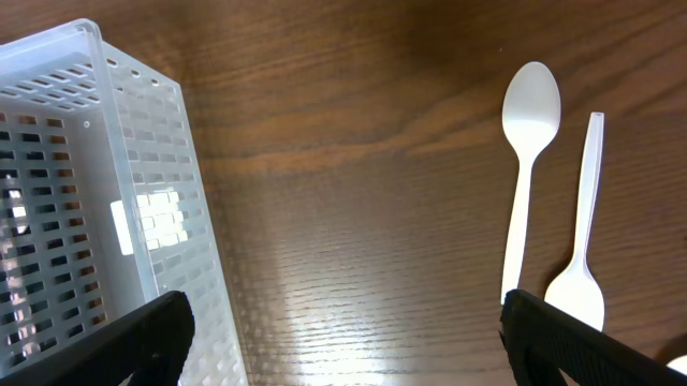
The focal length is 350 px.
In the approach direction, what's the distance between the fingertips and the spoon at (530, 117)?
16.3 centimeters

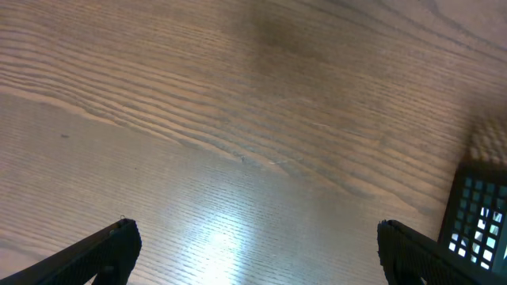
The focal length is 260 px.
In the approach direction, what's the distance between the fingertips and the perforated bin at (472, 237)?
13.1 centimeters

